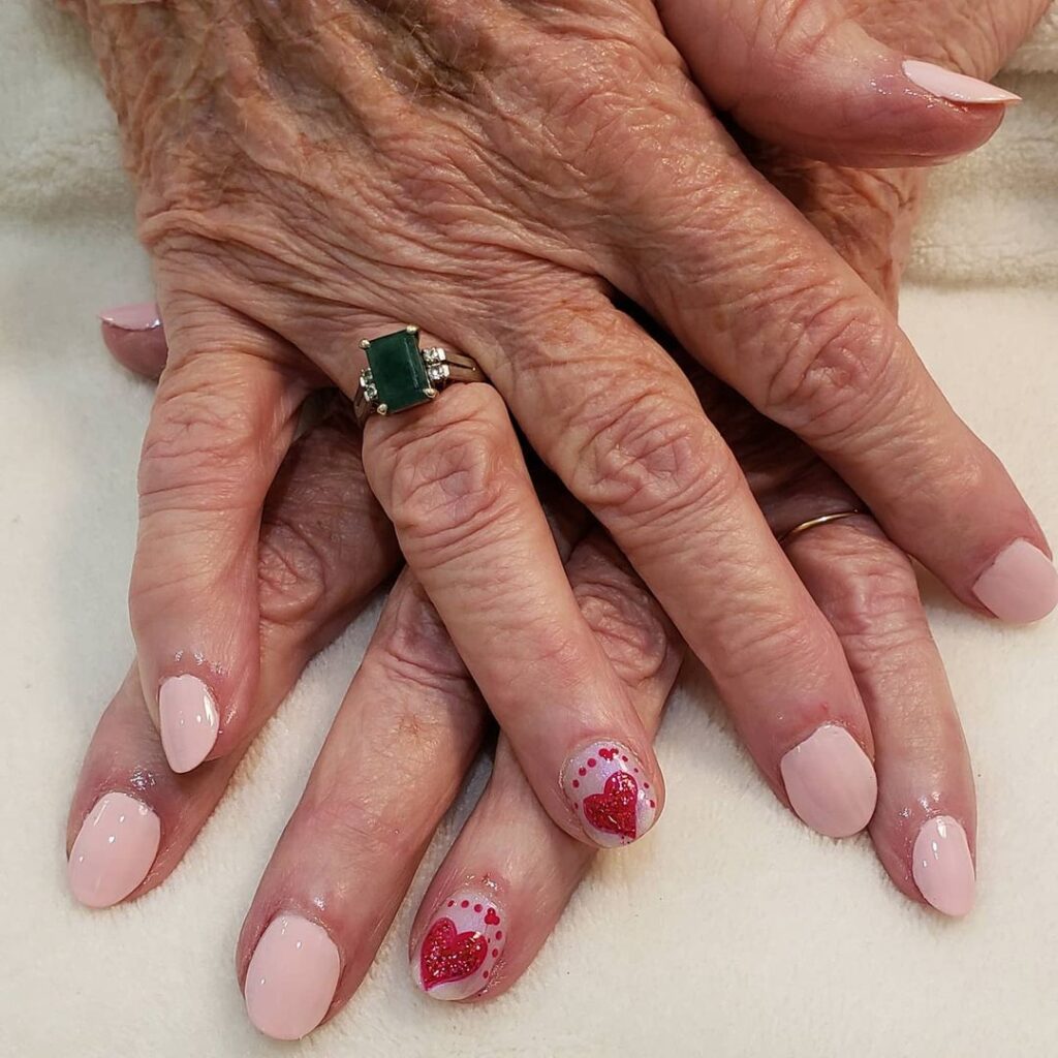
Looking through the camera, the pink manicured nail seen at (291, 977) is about 25.0 cm away.
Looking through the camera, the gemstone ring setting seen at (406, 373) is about 27.8 cm away.
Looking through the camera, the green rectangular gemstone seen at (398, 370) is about 27.8 cm away.
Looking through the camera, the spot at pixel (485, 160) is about 28.1 cm away.
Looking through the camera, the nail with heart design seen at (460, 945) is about 25.1 cm away.
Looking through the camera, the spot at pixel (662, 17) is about 28.4 cm away.
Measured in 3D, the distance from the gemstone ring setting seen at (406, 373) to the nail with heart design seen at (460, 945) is 8.8 cm.
